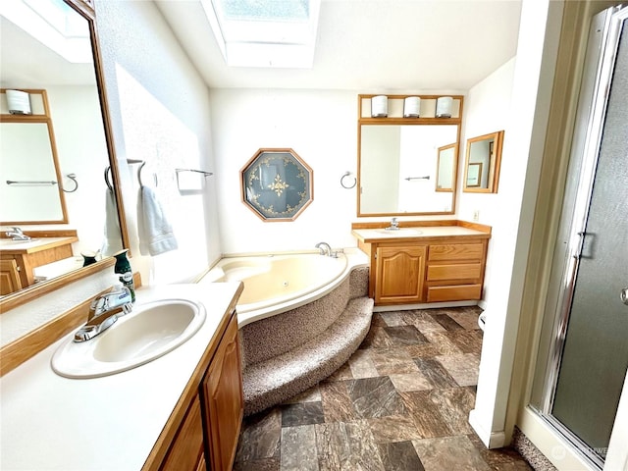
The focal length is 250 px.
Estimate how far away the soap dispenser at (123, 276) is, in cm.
104.3
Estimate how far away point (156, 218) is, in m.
1.31
